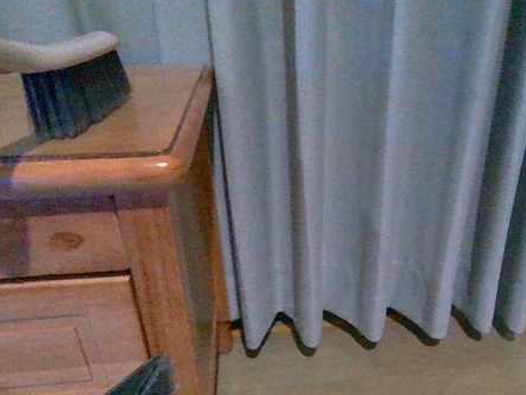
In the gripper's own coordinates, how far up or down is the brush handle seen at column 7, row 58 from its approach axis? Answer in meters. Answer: 0.032 meters up
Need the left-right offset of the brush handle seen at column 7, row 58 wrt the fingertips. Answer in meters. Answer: 0.224 meters to the left
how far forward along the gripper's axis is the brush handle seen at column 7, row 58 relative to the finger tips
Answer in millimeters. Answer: 274 millimeters
